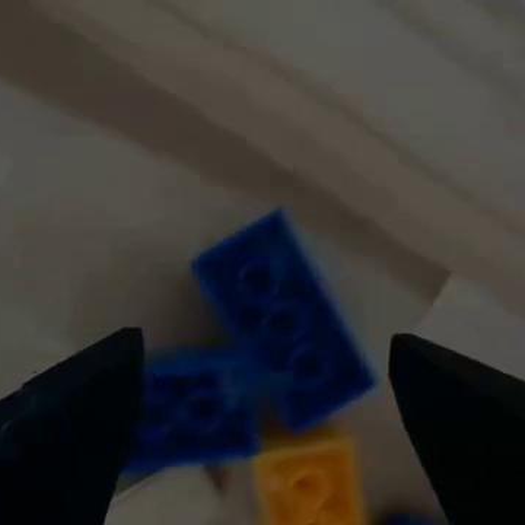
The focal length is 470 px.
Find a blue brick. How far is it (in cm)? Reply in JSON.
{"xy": [257, 277], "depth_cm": 15.0}
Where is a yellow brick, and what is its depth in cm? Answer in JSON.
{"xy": [308, 493], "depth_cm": 15.6}
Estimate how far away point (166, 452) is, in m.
0.151
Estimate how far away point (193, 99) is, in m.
0.166
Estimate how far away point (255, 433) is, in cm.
15.3
